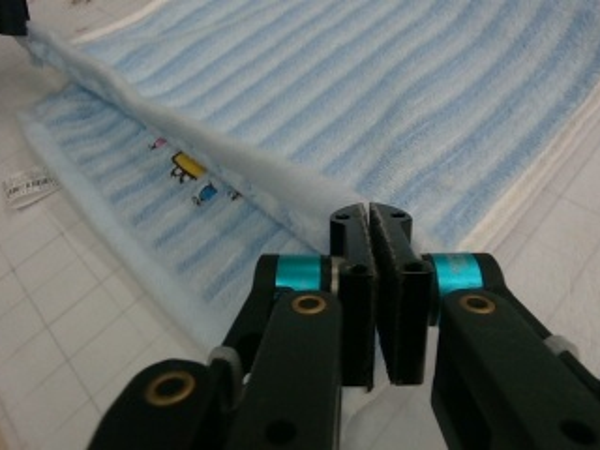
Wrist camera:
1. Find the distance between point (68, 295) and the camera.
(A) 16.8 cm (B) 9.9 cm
(A)
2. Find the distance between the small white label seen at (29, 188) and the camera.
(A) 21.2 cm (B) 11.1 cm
(A)
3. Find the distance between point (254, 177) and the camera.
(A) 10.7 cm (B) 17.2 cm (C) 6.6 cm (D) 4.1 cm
(B)
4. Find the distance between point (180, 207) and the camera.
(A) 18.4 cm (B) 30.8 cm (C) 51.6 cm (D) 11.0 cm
(A)
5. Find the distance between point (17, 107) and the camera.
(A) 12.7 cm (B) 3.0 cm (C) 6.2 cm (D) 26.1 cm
(D)
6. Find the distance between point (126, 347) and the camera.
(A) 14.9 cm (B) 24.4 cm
(A)
